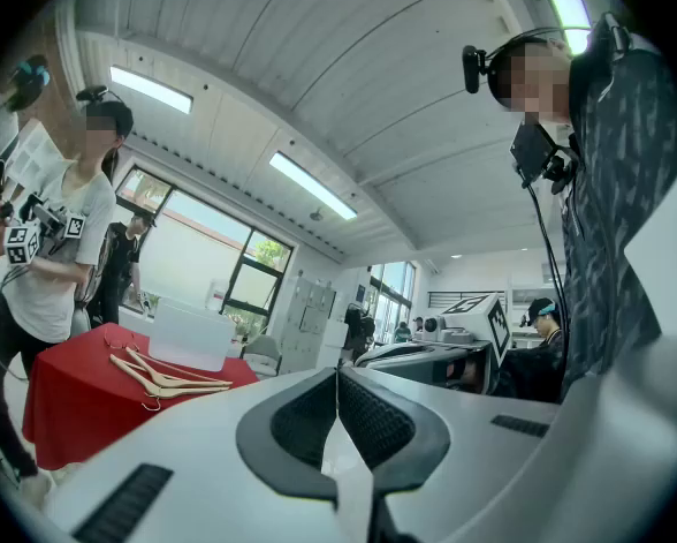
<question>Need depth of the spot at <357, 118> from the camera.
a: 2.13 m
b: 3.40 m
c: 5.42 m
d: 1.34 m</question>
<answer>d: 1.34 m</answer>
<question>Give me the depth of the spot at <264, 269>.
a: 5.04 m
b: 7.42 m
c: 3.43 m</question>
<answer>c: 3.43 m</answer>
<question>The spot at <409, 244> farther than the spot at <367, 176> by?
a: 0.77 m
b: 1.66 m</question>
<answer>a: 0.77 m</answer>
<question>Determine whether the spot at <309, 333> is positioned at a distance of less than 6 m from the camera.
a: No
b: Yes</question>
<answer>b: Yes</answer>
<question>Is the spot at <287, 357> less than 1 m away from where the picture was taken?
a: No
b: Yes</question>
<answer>a: No</answer>
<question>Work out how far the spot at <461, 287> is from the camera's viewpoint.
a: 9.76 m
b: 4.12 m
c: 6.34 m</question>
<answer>c: 6.34 m</answer>
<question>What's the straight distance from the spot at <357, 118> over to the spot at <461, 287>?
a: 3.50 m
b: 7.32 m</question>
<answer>b: 7.32 m</answer>
